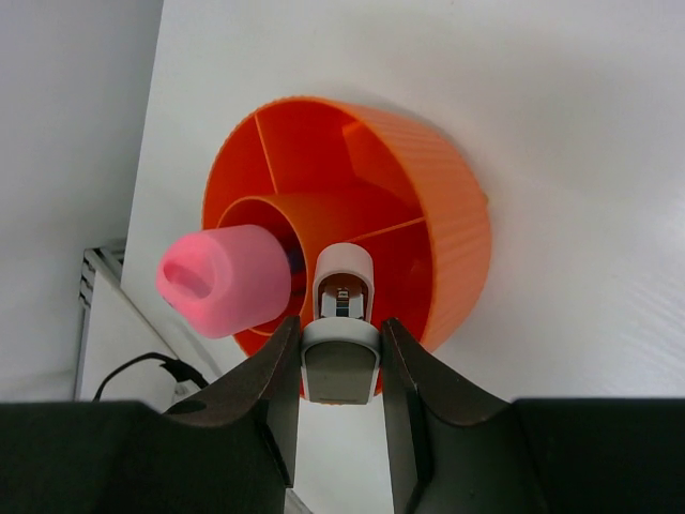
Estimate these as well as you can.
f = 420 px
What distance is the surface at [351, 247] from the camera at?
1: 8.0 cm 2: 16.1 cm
2
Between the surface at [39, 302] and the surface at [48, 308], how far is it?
1.9 cm
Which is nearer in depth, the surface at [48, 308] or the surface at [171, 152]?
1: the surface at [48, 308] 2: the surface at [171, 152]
2
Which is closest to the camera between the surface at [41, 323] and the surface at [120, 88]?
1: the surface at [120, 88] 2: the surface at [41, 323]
1
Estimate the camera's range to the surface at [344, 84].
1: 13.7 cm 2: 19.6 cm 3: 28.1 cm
3
